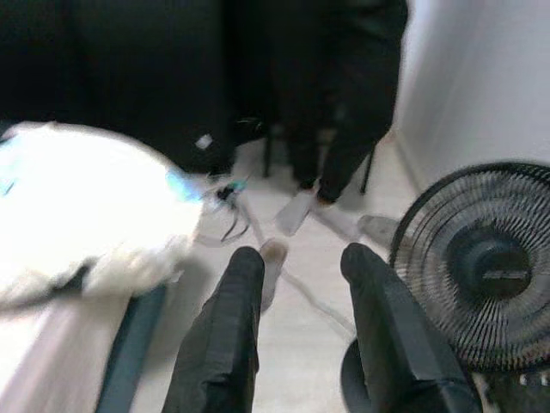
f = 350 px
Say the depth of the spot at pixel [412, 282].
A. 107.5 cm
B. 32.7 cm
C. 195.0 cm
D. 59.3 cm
D
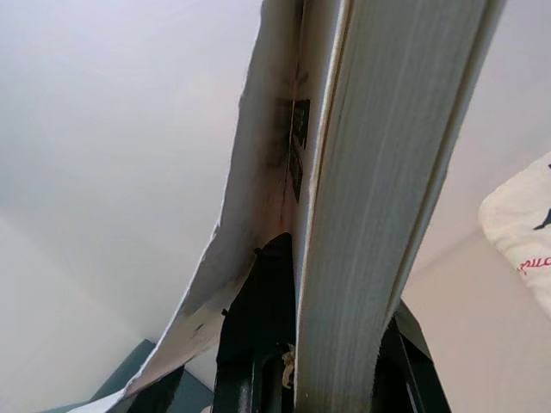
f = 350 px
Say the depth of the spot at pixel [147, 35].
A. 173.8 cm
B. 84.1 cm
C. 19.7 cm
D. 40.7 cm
B
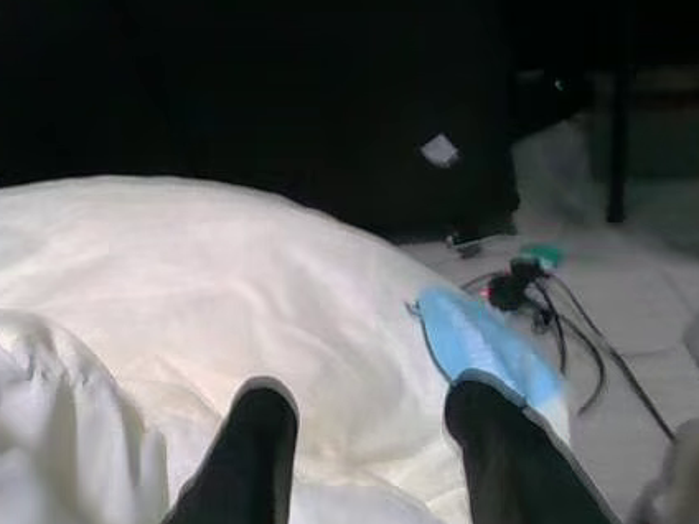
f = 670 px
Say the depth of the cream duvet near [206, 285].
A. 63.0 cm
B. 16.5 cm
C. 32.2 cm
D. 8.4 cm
C
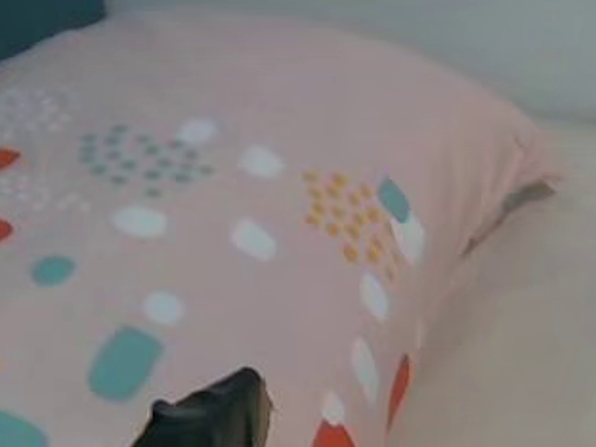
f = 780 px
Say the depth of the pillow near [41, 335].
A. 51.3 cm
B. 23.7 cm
B
